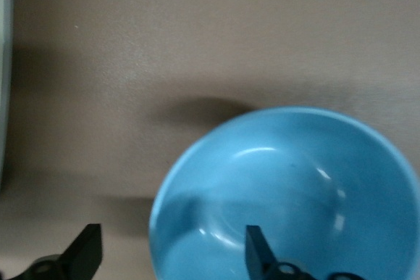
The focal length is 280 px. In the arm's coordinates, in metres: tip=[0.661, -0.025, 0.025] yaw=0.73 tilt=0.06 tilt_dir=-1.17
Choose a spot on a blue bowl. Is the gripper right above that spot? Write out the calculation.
Blue bowl: at (282, 194)
Going straight down, the gripper lands at: (172, 245)
Gap right in the picture ≈ 0.068 m
Gap up in the picture ≈ 0.025 m
Picture right, in the arm's axes = (cos(yaw), sin(yaw)) = (cos(0.73), sin(0.73)) = (0.745, 0.667)
Picture up, in the arm's axes = (-sin(yaw), cos(yaw)) = (-0.667, 0.745)
Move = gap right × picture right + gap up × picture up = 0.068 × (0.745, 0.667) + 0.025 × (-0.667, 0.745) = (0.034, 0.064) m
Goal = tip + move = (0.661, -0.025) + (0.034, 0.064) = (0.695, 0.039) m
Distance to move = √(0.034² + 0.064²) = 0.072 m
Lined up (within 0.02 m)? 0.072 ≥ 0.02, so no
